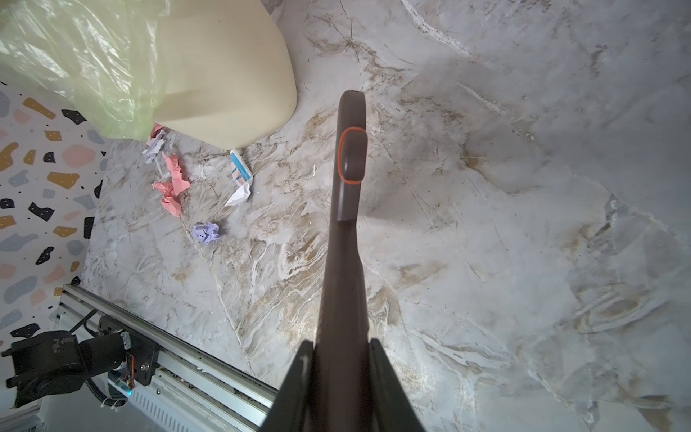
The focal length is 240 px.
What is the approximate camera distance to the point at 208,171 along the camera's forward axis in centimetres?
47.1

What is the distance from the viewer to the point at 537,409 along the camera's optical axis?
239 mm

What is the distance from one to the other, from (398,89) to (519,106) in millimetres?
146

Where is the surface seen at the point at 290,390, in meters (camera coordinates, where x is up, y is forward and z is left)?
(-0.046, 0.068, 0.014)

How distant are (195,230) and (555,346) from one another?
0.538 metres

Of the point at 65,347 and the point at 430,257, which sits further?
the point at 65,347

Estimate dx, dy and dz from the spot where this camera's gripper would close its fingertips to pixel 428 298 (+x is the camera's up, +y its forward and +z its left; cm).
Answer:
(-4.4, 19.6, -10.7)

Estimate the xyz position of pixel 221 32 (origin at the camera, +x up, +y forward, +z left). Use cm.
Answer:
(17.8, 25.4, 12.5)

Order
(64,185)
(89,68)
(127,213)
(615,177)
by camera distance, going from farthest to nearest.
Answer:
(64,185)
(127,213)
(615,177)
(89,68)

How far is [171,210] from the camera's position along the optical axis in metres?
0.485

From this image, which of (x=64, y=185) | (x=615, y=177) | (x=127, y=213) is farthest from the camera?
(x=64, y=185)

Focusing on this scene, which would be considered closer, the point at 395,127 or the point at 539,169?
the point at 539,169

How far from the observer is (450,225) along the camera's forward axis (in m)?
0.291

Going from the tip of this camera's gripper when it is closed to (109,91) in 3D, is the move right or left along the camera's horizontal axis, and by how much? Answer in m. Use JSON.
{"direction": "left", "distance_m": 0.201}

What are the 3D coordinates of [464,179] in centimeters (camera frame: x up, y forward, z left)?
(3.9, 29.2, -14.9)

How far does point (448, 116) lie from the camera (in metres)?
0.309

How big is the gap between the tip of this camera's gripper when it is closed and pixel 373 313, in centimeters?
23.4

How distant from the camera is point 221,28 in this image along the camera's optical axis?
0.830 feet

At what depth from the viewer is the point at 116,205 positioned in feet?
1.919

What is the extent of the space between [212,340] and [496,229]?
1.494ft

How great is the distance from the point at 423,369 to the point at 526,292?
13.8 centimetres

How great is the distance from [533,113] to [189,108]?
41.2 cm

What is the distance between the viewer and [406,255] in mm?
307

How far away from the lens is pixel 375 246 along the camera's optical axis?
12.72 inches

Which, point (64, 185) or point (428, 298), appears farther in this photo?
point (64, 185)

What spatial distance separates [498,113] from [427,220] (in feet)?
0.469

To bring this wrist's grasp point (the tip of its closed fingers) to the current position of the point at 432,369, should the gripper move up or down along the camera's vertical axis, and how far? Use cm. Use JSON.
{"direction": "down", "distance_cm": 11.7}
